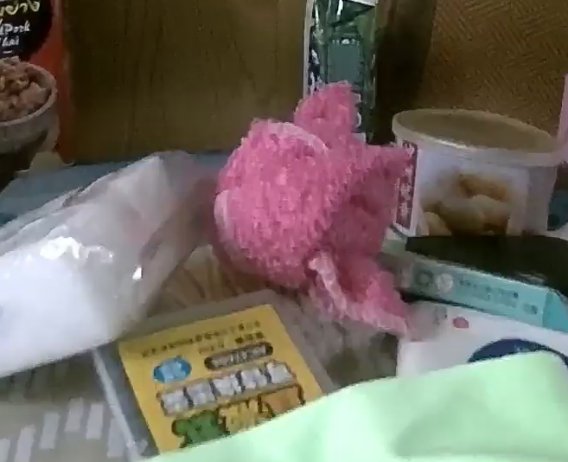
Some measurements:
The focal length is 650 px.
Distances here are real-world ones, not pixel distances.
(1) How far are the point at x=456, y=144 and the point at x=481, y=336 from each other?
Solution: Approx. 11.3 cm.
(2) Which one is deeper in the image, the point at x=456, y=144 or the point at x=481, y=336?
Solution: The point at x=456, y=144.
(3) How much greater is the camera distance to the point at x=458, y=290 than to the point at x=36, y=304?
Solution: Approx. 6.4 cm.
(4) Is the point at x=524, y=187 set back farther from the camera than the point at x=438, y=330? True or false?
Solution: True.
(5) depth of the point at x=187, y=335
Solution: Approx. 17.2 cm.
(6) What's the length of the vector from the point at x=438, y=330 to the point at x=458, y=290?
Solution: Approx. 2.2 cm.
(7) How far off is the point at x=36, y=304 from the point at x=524, y=187?
Solution: Approx. 22.2 cm.
